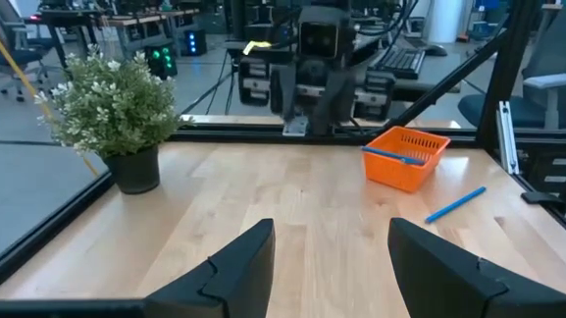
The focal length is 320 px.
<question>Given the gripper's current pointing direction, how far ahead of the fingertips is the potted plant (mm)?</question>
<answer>approx. 338 mm</answer>
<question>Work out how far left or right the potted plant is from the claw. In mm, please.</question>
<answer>left: 270 mm</answer>
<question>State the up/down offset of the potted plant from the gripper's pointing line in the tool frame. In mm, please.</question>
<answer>up: 9 mm</answer>
